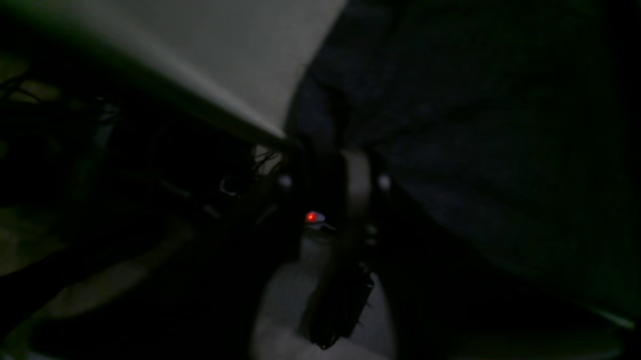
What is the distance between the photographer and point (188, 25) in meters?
0.102

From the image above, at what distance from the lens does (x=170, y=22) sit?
0.101 meters

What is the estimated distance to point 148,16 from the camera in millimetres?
99

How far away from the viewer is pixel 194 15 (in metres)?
0.101
